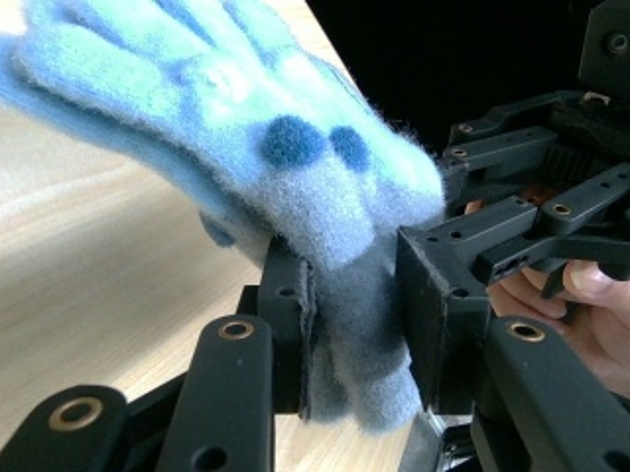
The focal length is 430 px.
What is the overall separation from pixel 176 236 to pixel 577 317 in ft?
0.618

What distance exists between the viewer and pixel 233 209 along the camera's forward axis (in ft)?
0.289

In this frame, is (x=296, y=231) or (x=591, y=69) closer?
(x=296, y=231)

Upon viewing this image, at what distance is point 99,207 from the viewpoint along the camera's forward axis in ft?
0.601

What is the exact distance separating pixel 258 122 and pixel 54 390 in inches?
4.83

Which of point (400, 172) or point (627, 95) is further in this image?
point (627, 95)

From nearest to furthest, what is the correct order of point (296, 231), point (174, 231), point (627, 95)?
1. point (296, 231)
2. point (627, 95)
3. point (174, 231)

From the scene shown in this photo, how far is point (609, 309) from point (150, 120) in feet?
0.590

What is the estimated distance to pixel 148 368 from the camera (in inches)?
6.72

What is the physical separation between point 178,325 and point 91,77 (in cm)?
13.4

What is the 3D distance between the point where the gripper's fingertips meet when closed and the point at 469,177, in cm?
7.2

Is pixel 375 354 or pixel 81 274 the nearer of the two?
pixel 375 354

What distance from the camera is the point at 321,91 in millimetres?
98

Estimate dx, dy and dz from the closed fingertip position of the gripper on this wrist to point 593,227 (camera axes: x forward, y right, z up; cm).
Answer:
(1.1, 7.2, 1.0)

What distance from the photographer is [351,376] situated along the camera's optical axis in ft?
0.291

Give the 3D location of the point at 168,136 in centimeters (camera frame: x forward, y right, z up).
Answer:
(7.9, -2.7, 1.8)

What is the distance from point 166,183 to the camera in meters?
0.216

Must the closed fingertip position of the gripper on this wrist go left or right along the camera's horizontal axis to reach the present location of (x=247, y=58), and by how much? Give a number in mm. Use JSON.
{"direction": "left", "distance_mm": 25}

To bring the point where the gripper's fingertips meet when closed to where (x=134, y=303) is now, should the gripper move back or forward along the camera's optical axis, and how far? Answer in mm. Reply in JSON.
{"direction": "forward", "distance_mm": 64}

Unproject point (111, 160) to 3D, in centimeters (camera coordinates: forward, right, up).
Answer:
(19.7, -9.4, 3.5)

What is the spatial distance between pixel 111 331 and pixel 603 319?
0.656ft

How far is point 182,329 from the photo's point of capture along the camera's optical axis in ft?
0.622

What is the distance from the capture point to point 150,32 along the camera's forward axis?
83 millimetres

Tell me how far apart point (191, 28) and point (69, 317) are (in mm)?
119

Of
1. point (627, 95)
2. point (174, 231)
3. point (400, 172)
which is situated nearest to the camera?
point (400, 172)

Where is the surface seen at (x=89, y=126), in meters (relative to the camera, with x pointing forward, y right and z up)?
(0.079, -0.042, 0.020)

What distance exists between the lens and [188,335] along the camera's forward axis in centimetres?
19.1
